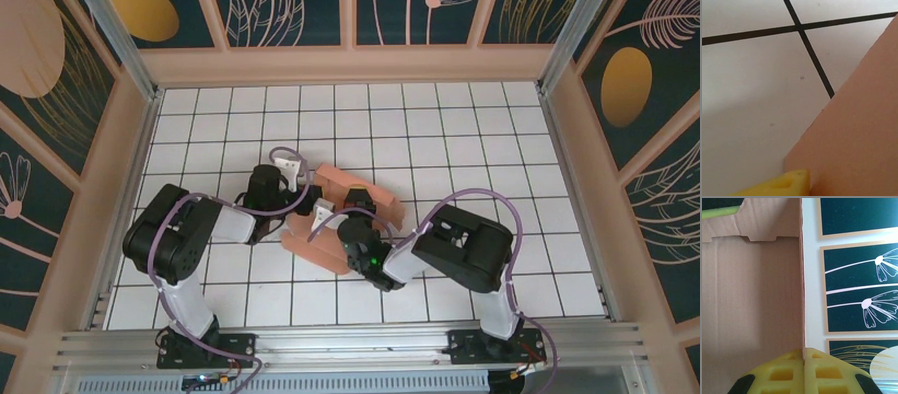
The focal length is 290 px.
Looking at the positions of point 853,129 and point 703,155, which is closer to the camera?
point 853,129

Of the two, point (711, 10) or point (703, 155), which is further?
point (711, 10)

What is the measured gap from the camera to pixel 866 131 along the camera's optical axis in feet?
0.26

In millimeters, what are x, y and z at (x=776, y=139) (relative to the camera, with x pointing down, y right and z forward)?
(18, -10, 129)

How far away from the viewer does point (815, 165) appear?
0.339 feet

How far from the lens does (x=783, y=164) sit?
125 millimetres

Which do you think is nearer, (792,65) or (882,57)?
(882,57)

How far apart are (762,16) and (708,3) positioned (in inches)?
1.04

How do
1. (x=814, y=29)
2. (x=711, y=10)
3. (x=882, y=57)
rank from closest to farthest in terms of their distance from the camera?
(x=882, y=57)
(x=711, y=10)
(x=814, y=29)

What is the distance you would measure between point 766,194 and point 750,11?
0.333 ft

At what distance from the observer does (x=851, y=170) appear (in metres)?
0.08

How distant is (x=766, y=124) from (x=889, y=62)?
0.225 ft

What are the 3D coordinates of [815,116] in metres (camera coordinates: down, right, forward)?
(0.009, 0.008, 0.140)

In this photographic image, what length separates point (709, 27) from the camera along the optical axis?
0.14 m

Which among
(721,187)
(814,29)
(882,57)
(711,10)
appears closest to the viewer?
(882,57)

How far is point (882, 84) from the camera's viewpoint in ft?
0.26

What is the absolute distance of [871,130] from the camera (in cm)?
7.7

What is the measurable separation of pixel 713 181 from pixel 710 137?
1.7 centimetres

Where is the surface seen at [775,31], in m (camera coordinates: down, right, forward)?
(-0.035, -0.013, 0.151)

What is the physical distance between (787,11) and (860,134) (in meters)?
0.10

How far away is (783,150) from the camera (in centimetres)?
12.8

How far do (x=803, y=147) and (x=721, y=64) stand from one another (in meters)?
0.05

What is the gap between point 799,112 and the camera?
0.14m
